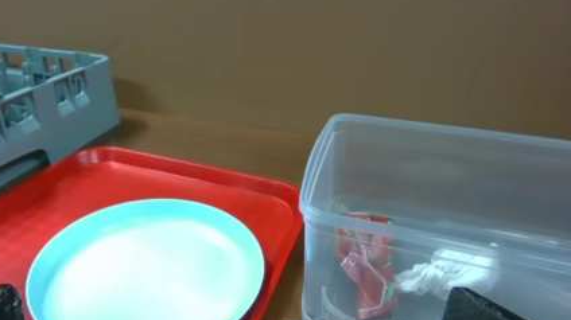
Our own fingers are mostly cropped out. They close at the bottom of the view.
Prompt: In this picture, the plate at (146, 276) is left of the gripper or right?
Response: left

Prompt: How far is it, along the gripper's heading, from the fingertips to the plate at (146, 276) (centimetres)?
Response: 21.2 cm

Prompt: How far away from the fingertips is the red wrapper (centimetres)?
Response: 20.1 cm

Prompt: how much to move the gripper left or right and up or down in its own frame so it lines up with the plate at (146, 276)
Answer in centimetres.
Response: left by 7.3 cm, down by 17.7 cm

